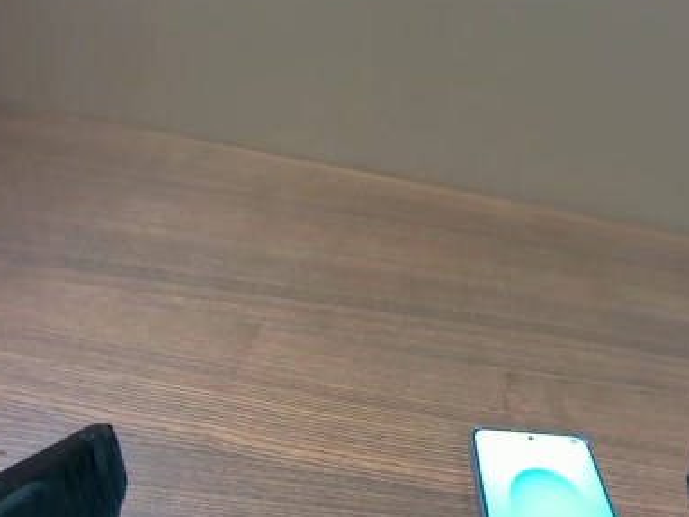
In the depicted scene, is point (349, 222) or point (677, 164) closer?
point (349, 222)

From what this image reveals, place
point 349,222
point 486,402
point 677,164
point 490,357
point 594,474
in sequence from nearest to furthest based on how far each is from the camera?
point 594,474, point 486,402, point 490,357, point 349,222, point 677,164

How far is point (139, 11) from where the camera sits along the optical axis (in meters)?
0.585

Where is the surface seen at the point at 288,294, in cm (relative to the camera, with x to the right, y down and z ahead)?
(-3.8, 2.5, 42.5)

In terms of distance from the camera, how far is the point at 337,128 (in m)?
0.615

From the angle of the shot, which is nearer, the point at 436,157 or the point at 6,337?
the point at 6,337

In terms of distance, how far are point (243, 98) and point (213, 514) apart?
0.442 m

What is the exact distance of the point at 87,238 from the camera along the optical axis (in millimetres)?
454

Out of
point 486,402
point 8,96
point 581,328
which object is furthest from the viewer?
point 8,96

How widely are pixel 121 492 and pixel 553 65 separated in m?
0.557

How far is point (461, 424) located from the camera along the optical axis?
13.29 inches

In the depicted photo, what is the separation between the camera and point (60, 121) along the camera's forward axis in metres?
0.629

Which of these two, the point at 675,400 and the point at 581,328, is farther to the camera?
the point at 581,328

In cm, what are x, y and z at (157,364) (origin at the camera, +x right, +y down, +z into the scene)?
(-10.6, 6.1, 35.1)

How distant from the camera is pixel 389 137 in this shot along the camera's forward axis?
612 millimetres

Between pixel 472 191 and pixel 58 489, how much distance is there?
1.889ft

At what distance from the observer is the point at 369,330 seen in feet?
1.318

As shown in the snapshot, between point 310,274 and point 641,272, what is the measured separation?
1.030 feet

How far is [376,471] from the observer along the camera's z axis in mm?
303

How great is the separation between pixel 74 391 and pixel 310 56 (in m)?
0.387

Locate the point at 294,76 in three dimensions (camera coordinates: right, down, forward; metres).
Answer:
(-0.049, -0.183, 0.594)

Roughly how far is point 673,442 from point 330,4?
467 millimetres

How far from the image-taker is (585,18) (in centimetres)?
52.2
